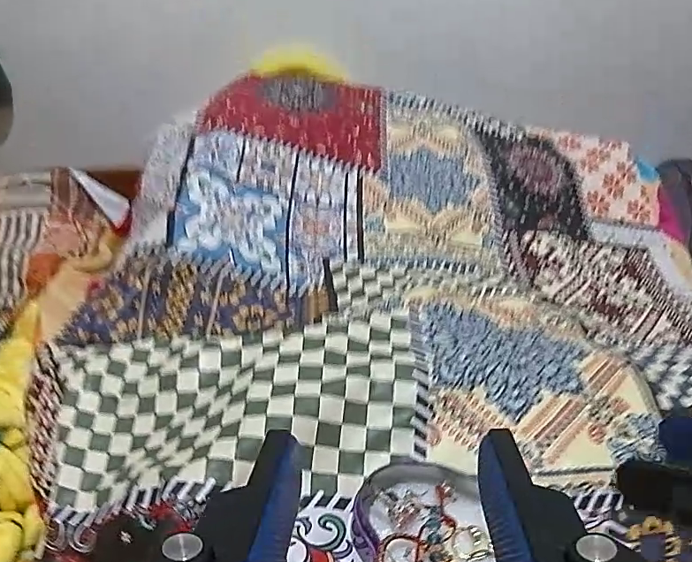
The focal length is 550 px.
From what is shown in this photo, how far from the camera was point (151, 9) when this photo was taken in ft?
4.108

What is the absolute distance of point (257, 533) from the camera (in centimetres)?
8.6

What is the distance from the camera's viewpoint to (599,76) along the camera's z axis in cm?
138.0

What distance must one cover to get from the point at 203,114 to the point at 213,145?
3.13 inches

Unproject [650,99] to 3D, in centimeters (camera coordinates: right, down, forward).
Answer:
(91.6, -57.2, 141.1)

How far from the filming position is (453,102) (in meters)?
1.447

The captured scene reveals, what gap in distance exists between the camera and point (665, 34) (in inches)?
50.60

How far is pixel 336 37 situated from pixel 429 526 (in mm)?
1327

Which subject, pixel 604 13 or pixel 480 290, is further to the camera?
pixel 604 13

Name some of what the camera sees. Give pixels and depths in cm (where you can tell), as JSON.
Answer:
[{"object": "bed", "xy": [249, 394], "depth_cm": 31.3}, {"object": "reddish beaded cord", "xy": [405, 546]}]

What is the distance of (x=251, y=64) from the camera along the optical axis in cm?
136.6

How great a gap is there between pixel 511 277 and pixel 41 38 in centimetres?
142.2

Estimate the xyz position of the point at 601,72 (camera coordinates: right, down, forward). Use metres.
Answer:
(0.726, -0.619, 1.370)

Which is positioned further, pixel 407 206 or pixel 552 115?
pixel 552 115

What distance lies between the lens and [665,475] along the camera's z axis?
0.127m

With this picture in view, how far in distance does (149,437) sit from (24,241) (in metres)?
0.659

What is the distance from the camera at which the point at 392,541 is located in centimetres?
24.2

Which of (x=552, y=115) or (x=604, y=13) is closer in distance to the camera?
(x=604, y=13)
